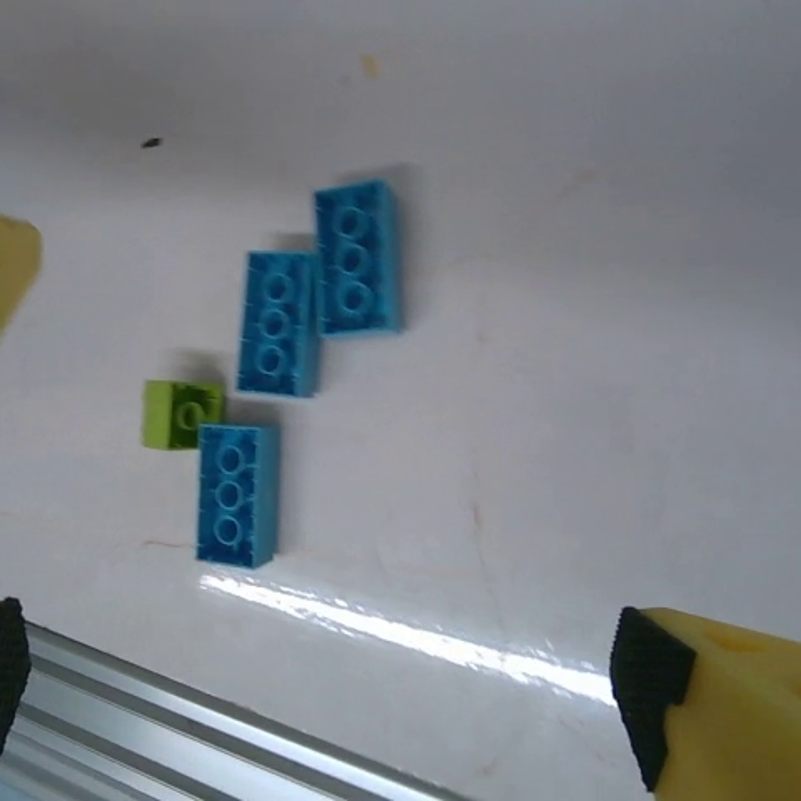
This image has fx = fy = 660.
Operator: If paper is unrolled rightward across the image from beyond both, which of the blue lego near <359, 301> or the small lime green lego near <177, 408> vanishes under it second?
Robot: the blue lego
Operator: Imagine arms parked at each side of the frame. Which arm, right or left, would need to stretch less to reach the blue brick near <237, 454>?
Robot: left
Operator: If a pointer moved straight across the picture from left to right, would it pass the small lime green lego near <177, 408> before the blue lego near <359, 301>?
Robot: yes
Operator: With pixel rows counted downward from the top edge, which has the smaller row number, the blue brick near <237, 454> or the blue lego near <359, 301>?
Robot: the blue lego
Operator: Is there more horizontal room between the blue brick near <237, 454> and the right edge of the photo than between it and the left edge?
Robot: yes
